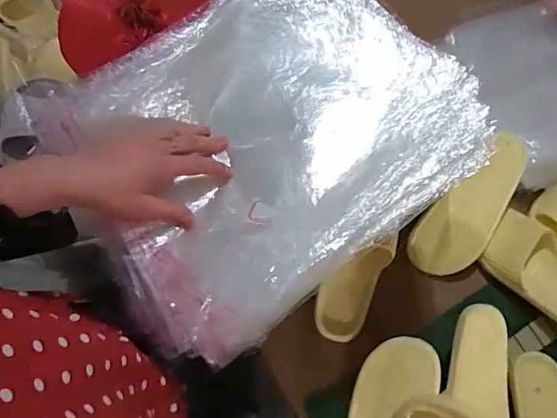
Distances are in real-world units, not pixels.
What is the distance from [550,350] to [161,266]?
0.62 m

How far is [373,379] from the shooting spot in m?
0.66

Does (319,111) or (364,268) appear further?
(364,268)

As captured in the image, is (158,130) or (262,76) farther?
(262,76)

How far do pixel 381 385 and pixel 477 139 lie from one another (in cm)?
36.8

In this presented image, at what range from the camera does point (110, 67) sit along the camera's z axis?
0.59 metres

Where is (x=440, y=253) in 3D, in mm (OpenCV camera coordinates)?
(270, 74, 753)

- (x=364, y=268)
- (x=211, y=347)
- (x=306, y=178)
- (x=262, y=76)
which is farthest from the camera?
(x=364, y=268)

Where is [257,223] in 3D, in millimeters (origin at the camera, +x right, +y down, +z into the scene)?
(-21, 15, 486)

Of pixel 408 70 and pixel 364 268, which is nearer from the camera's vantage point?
pixel 408 70

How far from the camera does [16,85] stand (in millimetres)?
907

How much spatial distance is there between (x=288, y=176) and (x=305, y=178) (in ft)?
0.06

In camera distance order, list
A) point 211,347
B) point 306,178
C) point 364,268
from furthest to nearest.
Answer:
point 364,268 > point 306,178 > point 211,347

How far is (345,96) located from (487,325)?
35.1cm

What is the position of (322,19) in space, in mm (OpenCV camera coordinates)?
(56, -241, 560)

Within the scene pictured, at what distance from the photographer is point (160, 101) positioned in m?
0.53

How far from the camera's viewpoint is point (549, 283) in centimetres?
71.8

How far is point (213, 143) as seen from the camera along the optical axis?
0.54m

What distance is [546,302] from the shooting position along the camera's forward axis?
704mm

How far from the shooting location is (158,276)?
0.48 meters

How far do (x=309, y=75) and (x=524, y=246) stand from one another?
18.18 inches

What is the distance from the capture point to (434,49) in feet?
1.75

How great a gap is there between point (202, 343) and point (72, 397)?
13.5cm
